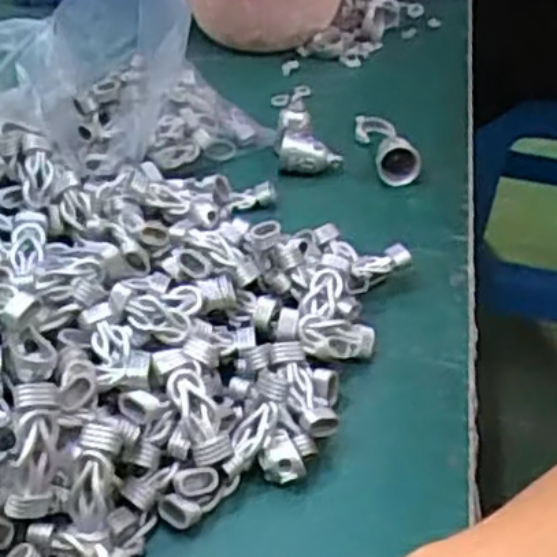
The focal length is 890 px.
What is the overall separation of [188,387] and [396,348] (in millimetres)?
115

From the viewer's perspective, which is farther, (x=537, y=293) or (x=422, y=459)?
(x=537, y=293)

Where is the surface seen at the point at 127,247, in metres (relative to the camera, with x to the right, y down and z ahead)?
(-0.066, -0.014, 0.385)

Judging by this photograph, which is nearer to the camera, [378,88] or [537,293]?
[378,88]

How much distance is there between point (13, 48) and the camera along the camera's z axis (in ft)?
1.780

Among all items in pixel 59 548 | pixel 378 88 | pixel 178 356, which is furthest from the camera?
pixel 378 88

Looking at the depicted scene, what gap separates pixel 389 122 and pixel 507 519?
320 millimetres

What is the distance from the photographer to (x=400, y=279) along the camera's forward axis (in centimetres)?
45.0

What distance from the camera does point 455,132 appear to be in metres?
0.556

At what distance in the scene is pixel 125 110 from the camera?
51.3 cm

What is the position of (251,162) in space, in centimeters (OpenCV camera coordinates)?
(-1.7, -7.2, 54.6)

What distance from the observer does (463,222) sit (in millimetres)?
494

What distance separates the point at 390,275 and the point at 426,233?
0.164 feet

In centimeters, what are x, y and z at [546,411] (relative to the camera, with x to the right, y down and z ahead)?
(40.2, 19.9, 133.2)

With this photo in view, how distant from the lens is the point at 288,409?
14.23 inches

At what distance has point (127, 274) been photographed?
0.392 m

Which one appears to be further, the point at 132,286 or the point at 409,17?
the point at 409,17

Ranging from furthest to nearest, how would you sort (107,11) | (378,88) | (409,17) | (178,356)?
(409,17) > (378,88) > (107,11) > (178,356)

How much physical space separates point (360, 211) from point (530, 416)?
3.031ft

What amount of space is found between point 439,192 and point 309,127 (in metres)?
0.087

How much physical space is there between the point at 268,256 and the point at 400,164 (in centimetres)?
13.1

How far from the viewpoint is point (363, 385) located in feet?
1.306

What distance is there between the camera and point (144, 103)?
0.520 meters
